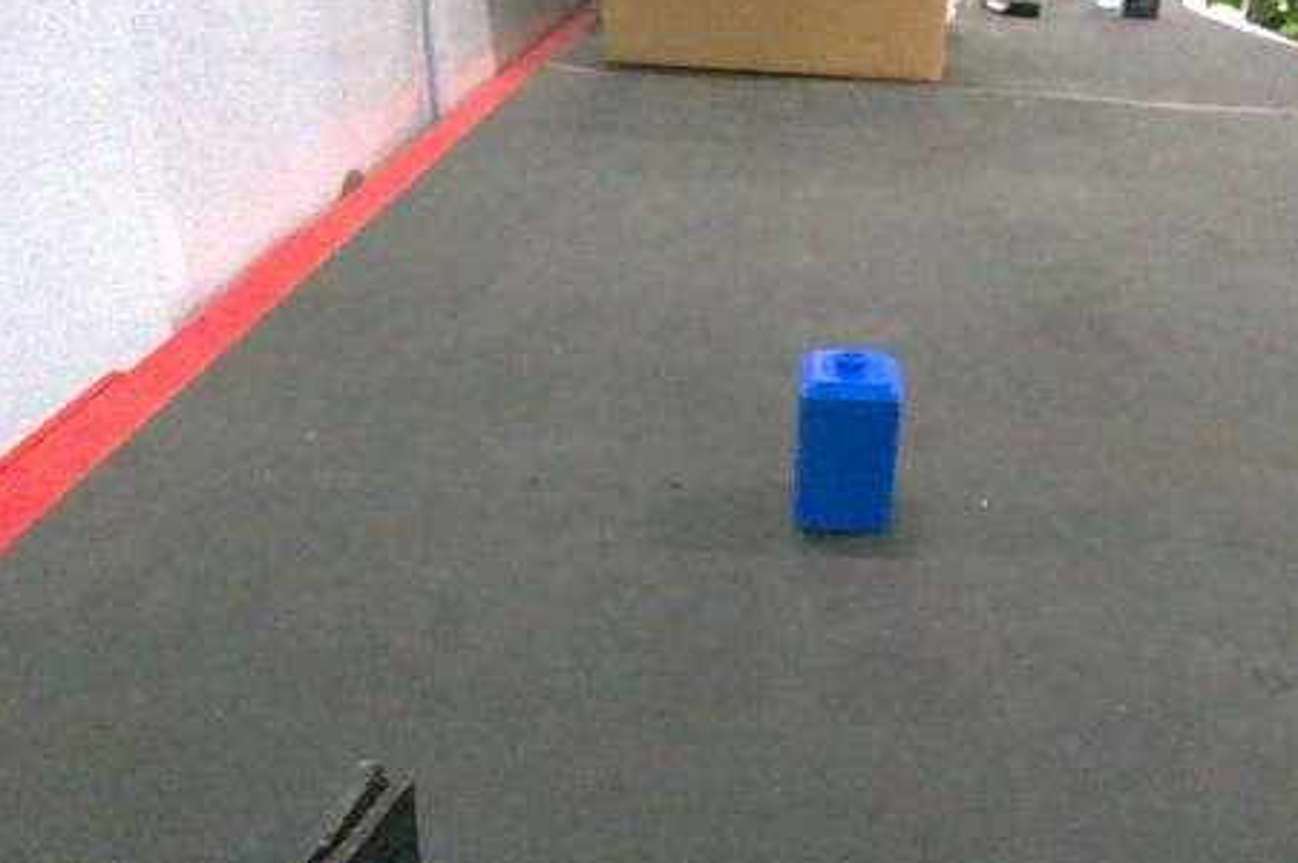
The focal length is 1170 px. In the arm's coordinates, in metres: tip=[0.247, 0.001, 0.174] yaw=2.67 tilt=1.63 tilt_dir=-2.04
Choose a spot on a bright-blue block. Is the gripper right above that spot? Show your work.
Bright-blue block: pixel (841, 470)
Going straight down, the gripper lands: below the picture
Offset right in the picture ≈ 0.012 m
Offset up in the picture ≈ 0.405 m
Picture right, in the arm's axes = (cos(yaw), sin(yaw)) = (cos(2.67), sin(2.67)) = (-0.891, 0.454)
Picture up, in the arm's axes = (-sin(yaw), cos(yaw)) = (-0.454, -0.891)
Move = offset right · picture right + offset up · picture up = 0.012 · (-0.891, 0.454) + 0.405 · (-0.454, -0.891) = (-0.195, -0.355) m
Target = tip + move = (0.247, 0.001) + (-0.195, -0.355) = (0.052, -0.354) m
Distance to move = √((-0.195)² + (-0.355)²) = 0.405 m
Lined up (within 0.02 m)? 0.405 ≥ 0.02, so no
